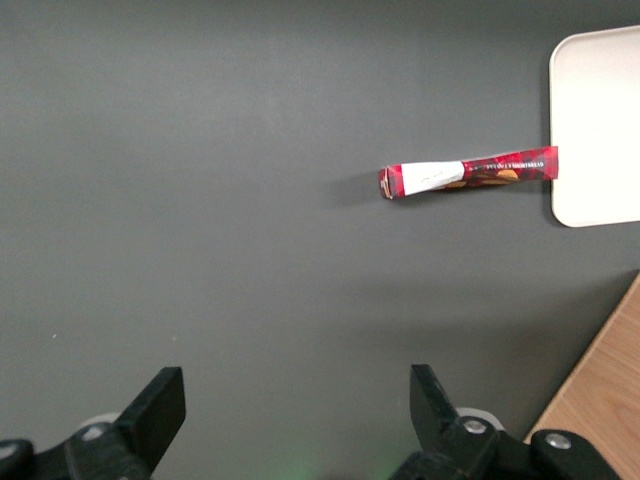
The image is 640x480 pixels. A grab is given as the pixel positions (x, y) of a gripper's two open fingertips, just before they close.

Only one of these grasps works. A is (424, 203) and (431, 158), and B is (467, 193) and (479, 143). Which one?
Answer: B

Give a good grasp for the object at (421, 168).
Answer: [[466, 152], [468, 185]]

